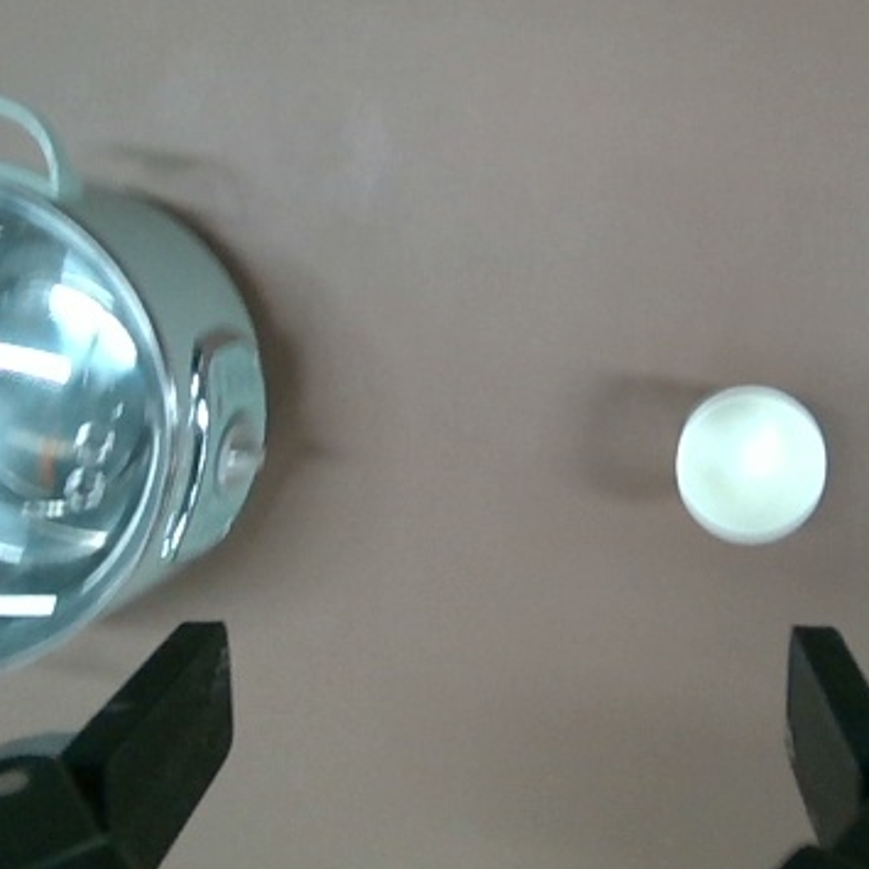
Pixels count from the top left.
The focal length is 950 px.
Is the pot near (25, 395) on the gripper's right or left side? Left, no doubt.
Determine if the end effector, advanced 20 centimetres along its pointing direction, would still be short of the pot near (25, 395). yep
